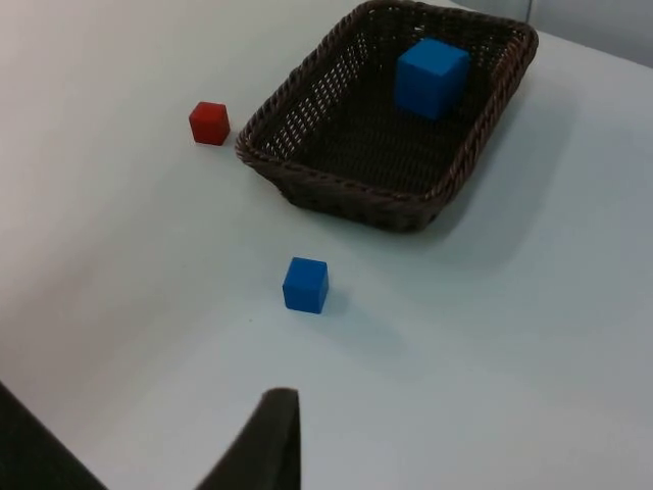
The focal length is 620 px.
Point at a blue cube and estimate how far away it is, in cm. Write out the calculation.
Location: (432, 70)
Edges: (416, 113), (443, 43)
Size in pixels = √((443 - 416)² + (113 - 43)²) = 75 px
Real size ≈ 6.9 cm
Depth = focal length × real size / size in pixels = 620 × 6.9 / 75 = 57.0 cm
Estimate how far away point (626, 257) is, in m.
0.506
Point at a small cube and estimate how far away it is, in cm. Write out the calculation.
Location: (209, 119)
Edges: (189, 120), (229, 126)
Size in pixels = √((229 - 189)² + (126 - 120)²) = 40 px
Real size ≈ 3.8 cm
Depth = focal length × real size / size in pixels = 620 × 3.8 / 40 = 58.9 cm
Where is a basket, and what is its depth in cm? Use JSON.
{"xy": [343, 153], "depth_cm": 58.4}
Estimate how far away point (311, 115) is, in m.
0.591
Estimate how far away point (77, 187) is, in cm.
58.5
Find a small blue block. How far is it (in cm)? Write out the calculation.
Location: (307, 278)
Edges: (301, 311), (310, 259)
Size in pixels = √((310 - 301)² + (311 - 259)²) = 53 px
Real size ≈ 4.0 cm
Depth = focal length × real size / size in pixels = 620 × 4.0 / 53 = 46.8 cm
